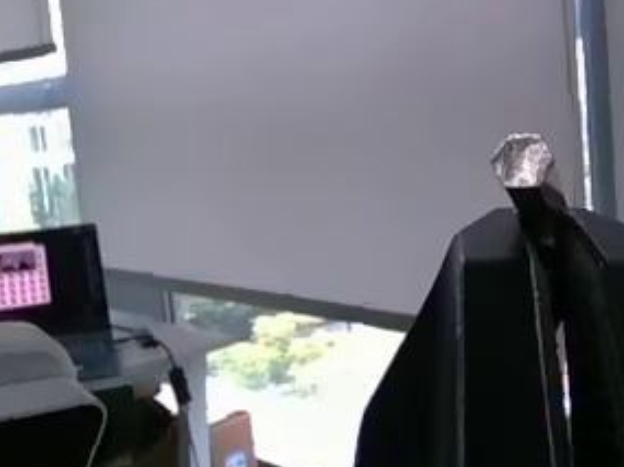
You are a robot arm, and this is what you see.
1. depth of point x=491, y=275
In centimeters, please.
Around 7.7 centimeters.
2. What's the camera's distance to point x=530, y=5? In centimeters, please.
87.1 centimeters, roughly.
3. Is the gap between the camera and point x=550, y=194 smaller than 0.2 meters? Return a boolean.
true
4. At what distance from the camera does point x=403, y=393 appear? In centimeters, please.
Somewhere near 7.0 centimeters.
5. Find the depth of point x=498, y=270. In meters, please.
I'd estimate 0.077 meters.
